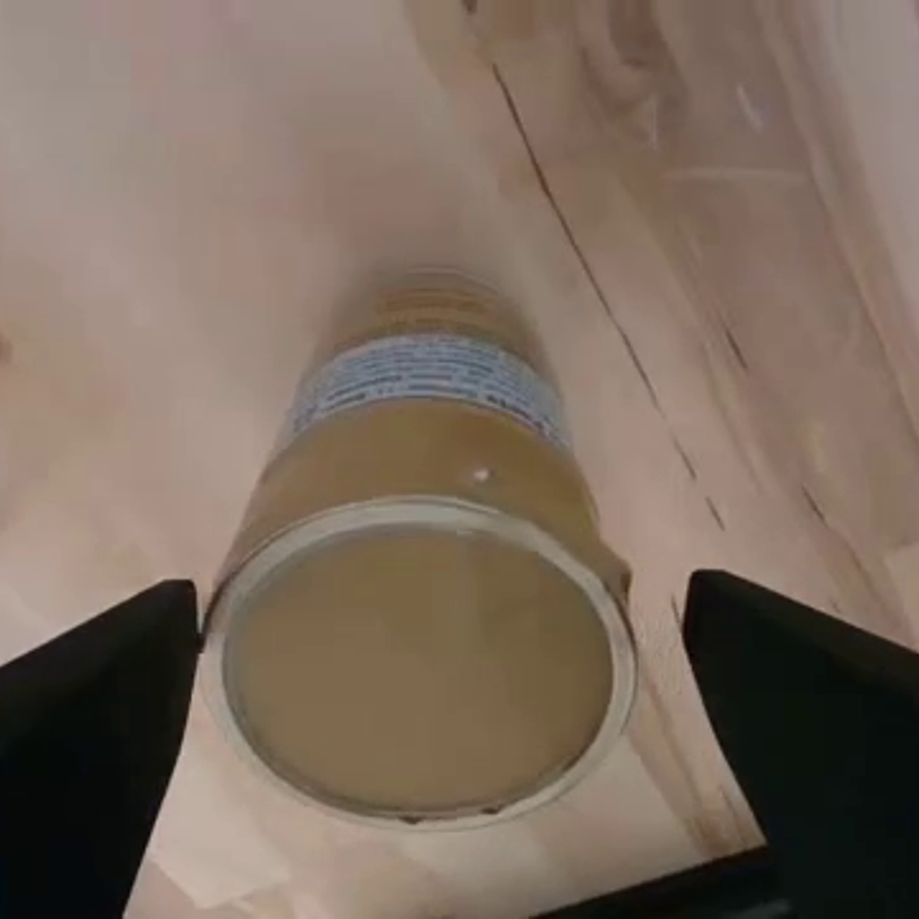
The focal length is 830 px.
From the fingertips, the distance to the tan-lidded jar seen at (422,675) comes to 11 mm.
